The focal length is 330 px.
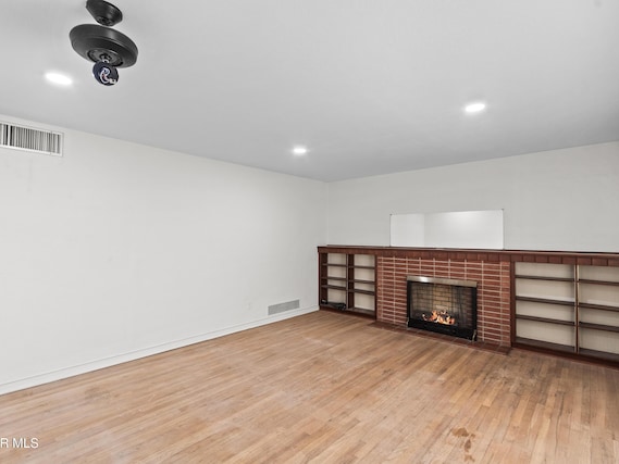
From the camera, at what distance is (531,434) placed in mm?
2434

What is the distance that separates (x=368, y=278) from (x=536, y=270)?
273 centimetres

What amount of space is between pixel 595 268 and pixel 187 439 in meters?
4.85

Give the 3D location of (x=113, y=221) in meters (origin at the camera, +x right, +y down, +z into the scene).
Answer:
(-2.30, -0.13, 3.86)

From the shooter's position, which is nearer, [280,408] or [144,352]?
[280,408]

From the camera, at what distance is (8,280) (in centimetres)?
315

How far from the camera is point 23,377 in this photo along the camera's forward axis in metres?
3.20

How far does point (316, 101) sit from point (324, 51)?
2.50 ft

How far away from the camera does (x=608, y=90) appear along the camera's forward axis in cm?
252

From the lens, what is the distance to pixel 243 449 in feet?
7.43

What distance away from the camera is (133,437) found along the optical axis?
7.90 feet

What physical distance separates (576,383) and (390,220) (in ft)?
11.1

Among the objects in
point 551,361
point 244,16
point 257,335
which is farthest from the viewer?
point 257,335

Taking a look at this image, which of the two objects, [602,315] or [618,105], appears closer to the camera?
[618,105]

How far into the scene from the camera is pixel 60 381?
3356mm

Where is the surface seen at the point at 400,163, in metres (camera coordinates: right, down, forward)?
(1.43, -1.07, 5.10)

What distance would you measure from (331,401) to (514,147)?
148 inches

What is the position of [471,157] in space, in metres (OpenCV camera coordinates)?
(2.32, -1.07, 4.68)

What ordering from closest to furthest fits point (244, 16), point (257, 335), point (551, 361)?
point (244, 16), point (551, 361), point (257, 335)

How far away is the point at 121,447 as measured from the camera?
2.30 meters

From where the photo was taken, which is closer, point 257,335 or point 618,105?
point 618,105

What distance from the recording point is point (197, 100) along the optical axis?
8.96 feet

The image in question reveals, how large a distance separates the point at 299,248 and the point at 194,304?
2307mm
